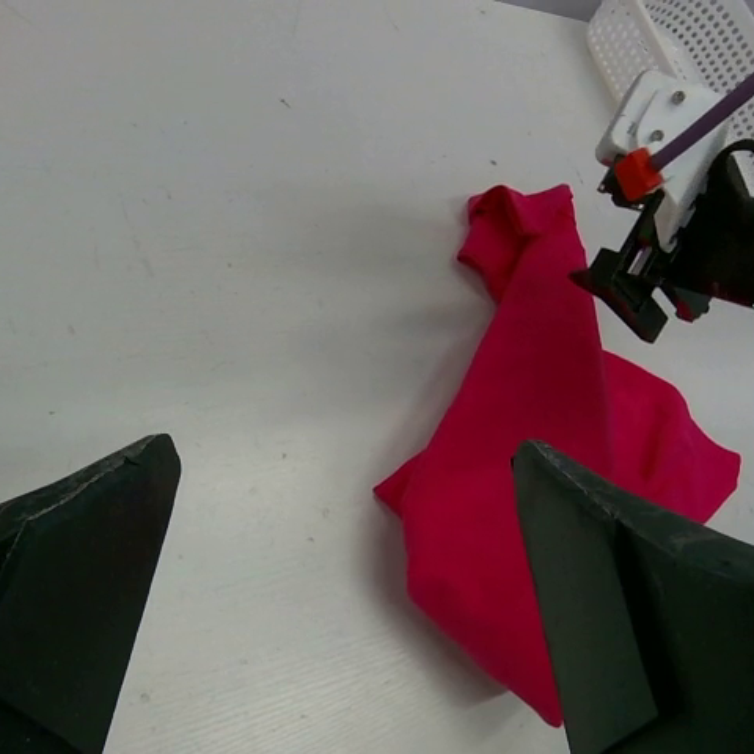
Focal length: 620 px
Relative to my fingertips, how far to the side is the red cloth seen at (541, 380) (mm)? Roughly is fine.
Right: 133 millimetres

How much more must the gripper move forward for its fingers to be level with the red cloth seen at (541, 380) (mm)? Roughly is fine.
205 millimetres

